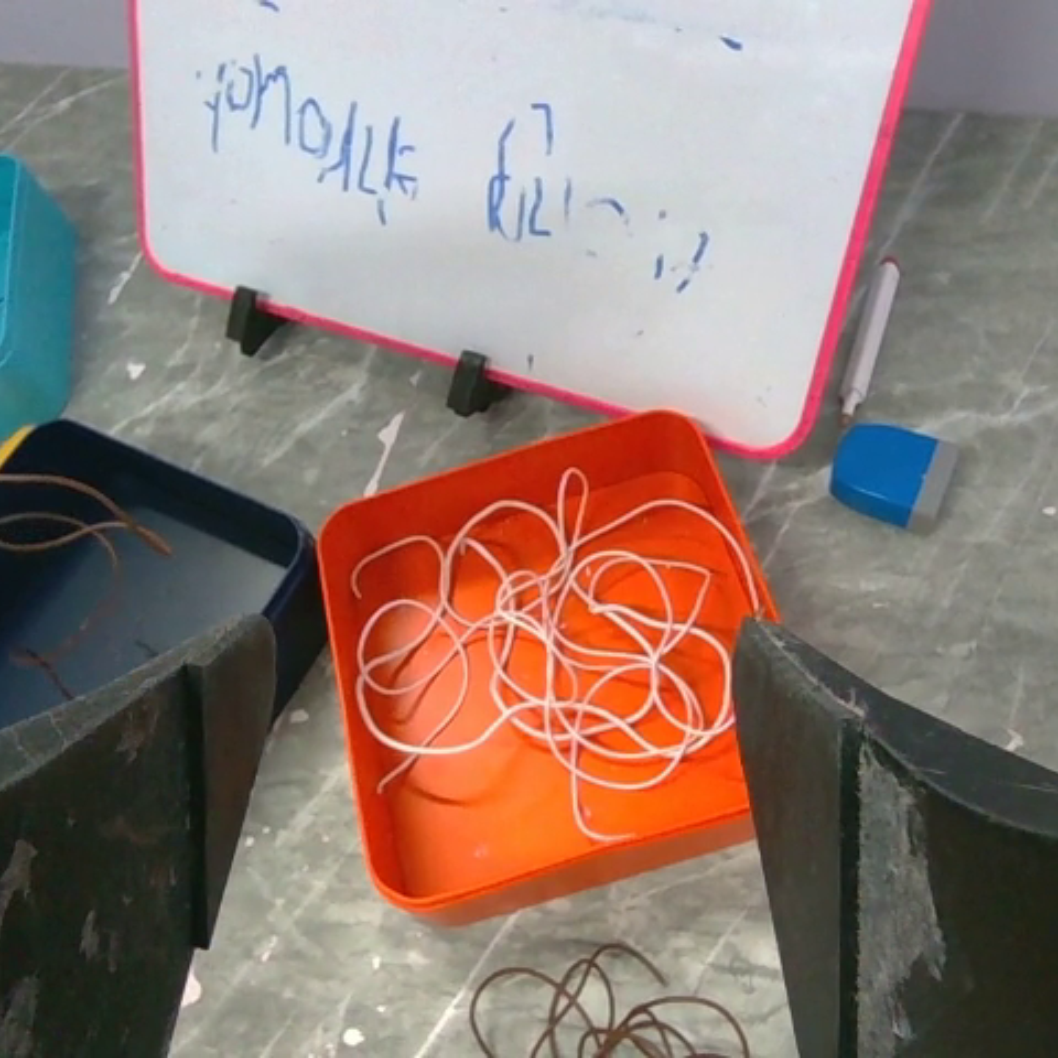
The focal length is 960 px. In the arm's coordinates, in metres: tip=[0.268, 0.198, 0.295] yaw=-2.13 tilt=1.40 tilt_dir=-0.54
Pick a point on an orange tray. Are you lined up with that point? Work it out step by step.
Orange tray: at (477, 849)
Going straight down, the gripper lands at: (636, 914)
Error right in the picture ≈ -0.067 m
Error up in the picture ≈ 0.028 m
Picture right, in the arm's axes = (cos(yaw), sin(yaw)) = (cos(-2.13), sin(-2.13)) = (-0.531, -0.848)
Picture up, in the arm's axes = (-sin(yaw), cos(yaw)) = (0.848, -0.531)
Move = error right * picture right + error up * picture up = -0.067 * (-0.531, -0.848) + 0.028 * (0.848, -0.531) = (0.059, 0.042) m
New position = tip + move = (0.268, 0.198) + (0.059, 0.042) = (0.327, 0.240) m
Length of the move = sqrt(0.059^2 + 0.042^2) = 0.072 m
Lined up (within 0.02 m)? 0.072 >= 0.02, so no
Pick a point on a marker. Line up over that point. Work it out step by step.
Marker: at (887, 276)
Going straight down, the gripper lands at: (636, 914)
Error right in the picture ≈ 0.153 m
Error up in the picture ≈ 0.315 m
Picture right, in the arm's axes = (cos(yaw), sin(yaw)) = (cos(-2.13), sin(-2.13)) = (-0.531, -0.848)
Picture up, in the arm's axes = (-sin(yaw), cos(yaw)) = (0.848, -0.531)
Move = error right * picture right + error up * picture up = 0.153 * (-0.531, -0.848) + 0.315 * (0.848, -0.531) = (0.186, -0.297) m
New position = tip + move = (0.268, 0.198) + (0.186, -0.297) = (0.454, -0.099) m
Length of the move = sqrt(0.186^2 + (-0.297)^2) = 0.350 m
Lined up already (within 0.02 m)? 0.350 >= 0.02, so no
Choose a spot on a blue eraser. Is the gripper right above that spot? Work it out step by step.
Blue eraser: at (893, 463)
Going straight down, the gripper lands at: (636, 914)
Error right in the picture ≈ 0.133 m
Error up in the picture ≈ 0.192 m
Picture right, in the arm's axes = (cos(yaw), sin(yaw)) = (cos(-2.13), sin(-2.13)) = (-0.531, -0.848)
Picture up, in the arm's axes = (-sin(yaw), cos(yaw)) = (0.848, -0.531)
Move = error right * picture right + error up * picture up = 0.133 * (-0.531, -0.848) + 0.192 * (0.848, -0.531) = (0.092, -0.215) m
New position = tip + move = (0.268, 0.198) + (0.092, -0.215) = (0.360, -0.017) m
Length of the move = sqrt(0.092^2 + (-0.215)^2) = 0.234 m
Lined up (within 0.02 m)? 0.234 >= 0.02, so no
